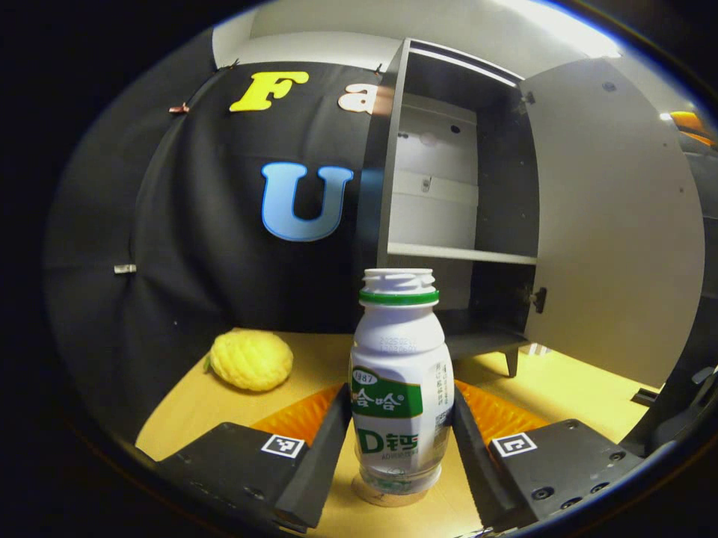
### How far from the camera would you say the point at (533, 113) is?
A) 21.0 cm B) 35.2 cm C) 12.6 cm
B)

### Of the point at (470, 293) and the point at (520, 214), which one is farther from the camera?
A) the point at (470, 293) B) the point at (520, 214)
A)

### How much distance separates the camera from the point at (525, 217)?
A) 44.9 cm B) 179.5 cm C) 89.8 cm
A)

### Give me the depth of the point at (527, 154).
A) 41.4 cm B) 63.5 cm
A)

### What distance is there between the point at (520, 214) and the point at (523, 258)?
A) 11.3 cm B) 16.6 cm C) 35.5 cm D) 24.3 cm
B)

